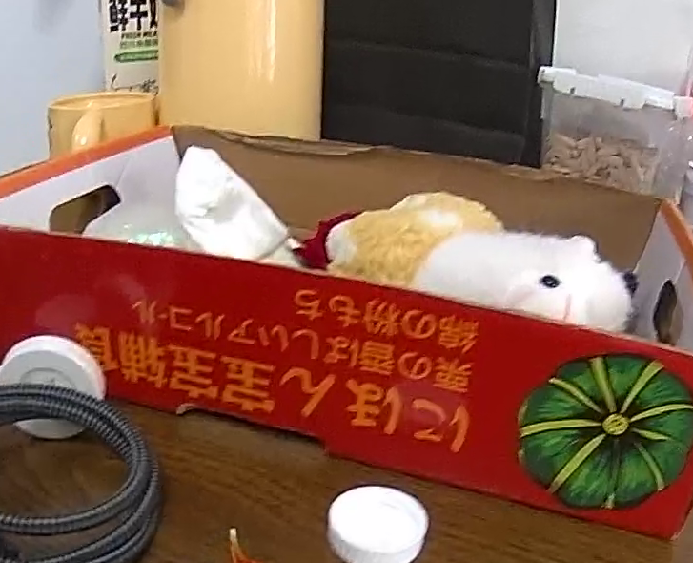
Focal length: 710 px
**Question:** Is the spot at (580, 240) nearer to the point the photo was taken from than the spot at (398, 71)?
(1) Yes (2) No
**Answer:** (1) Yes

**Question:** Is the distance from the camera to the spot at (81, 223) greater than the distance to the spot at (171, 71)?
(1) No (2) Yes
**Answer:** (1) No

**Question:** What's the as-the-crow-flies distance from the spot at (398, 71) to the spot at (81, 223)?
(1) 0.133 m (2) 0.355 m (3) 0.218 m
**Answer:** (2) 0.355 m

**Question:** what depth is the spot at (464, 516) at
(1) 0.052 m (2) 0.085 m (3) 0.226 m (4) 0.139 m
**Answer:** (3) 0.226 m

**Question:** How far into the scene is the spot at (212, 525), counting from the camera?
(1) 0.212 m (2) 0.131 m
**Answer:** (1) 0.212 m

